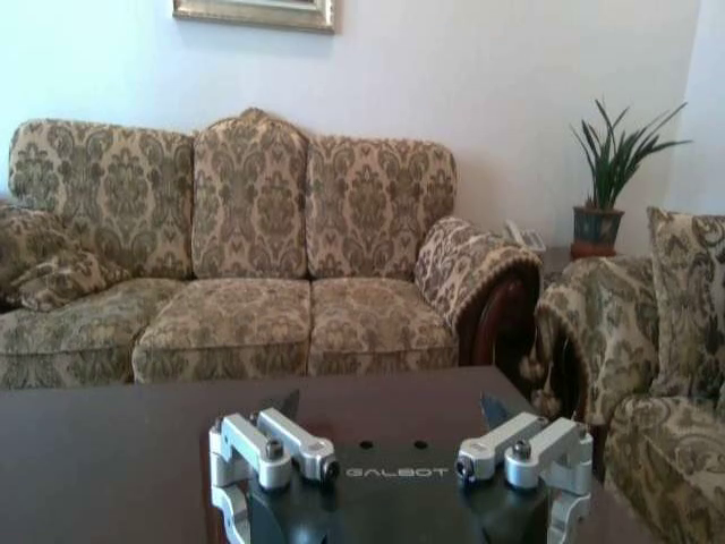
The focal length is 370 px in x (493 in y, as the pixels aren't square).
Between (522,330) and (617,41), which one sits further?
(617,41)

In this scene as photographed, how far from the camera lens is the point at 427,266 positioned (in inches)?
67.41

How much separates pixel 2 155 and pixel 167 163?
0.921 m

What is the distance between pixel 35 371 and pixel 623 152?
8.883 ft

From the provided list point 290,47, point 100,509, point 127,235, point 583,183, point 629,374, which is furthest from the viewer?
point 583,183

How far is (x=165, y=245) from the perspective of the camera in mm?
1694

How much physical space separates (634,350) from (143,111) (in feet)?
7.427

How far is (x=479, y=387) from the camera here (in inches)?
35.05

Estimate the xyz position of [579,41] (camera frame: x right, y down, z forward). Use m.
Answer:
(1.247, -1.043, 2.153)

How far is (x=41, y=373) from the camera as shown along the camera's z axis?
3.690 feet

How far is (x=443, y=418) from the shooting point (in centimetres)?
78.5

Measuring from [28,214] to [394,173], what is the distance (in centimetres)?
153.9

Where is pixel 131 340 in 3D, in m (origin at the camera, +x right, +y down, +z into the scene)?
(-0.769, 0.152, 1.200)

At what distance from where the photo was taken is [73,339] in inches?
45.22

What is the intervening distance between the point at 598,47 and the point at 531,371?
1680 millimetres

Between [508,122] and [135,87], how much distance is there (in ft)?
6.729

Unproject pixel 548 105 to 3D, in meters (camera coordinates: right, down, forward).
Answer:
(1.088, -0.774, 2.197)

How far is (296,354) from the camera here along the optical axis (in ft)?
4.017

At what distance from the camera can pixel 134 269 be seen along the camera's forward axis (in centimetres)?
166.5

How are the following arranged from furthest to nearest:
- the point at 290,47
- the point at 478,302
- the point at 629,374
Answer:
the point at 290,47, the point at 478,302, the point at 629,374

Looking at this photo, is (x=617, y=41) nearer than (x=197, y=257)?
No

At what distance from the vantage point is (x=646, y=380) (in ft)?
3.365
